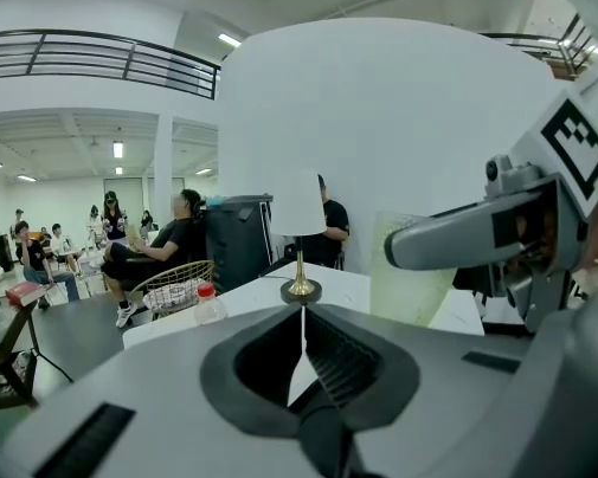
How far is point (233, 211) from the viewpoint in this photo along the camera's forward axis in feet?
4.186

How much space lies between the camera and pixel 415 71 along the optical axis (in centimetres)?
83.7

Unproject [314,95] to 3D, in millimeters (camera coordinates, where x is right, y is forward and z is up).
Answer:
(147, 1372, 1367)

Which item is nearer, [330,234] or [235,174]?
[330,234]

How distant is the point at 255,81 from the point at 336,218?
2.132 metres

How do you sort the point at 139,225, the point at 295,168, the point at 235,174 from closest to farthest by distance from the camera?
the point at 295,168, the point at 235,174, the point at 139,225

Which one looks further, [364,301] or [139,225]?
[139,225]

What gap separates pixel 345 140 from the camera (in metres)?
1.325

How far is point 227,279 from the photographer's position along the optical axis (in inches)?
55.61

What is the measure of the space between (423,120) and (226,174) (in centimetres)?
249.8

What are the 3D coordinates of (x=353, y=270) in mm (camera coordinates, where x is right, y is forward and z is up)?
(481, 1551, -285)

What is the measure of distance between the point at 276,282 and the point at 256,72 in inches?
103.50

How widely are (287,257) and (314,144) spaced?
1049 millimetres

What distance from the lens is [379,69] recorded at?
97.6cm

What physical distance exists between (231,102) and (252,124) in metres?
0.771

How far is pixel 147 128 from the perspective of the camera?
6.884 feet

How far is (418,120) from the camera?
0.956 meters

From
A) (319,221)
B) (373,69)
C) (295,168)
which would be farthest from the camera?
(295,168)

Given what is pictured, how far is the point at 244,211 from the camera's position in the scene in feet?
4.310

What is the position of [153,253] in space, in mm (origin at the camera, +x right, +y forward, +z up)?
(-1099, 1146, -141)

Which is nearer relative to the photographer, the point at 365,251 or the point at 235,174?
the point at 365,251

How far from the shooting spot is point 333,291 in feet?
1.839

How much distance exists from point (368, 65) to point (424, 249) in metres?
1.783
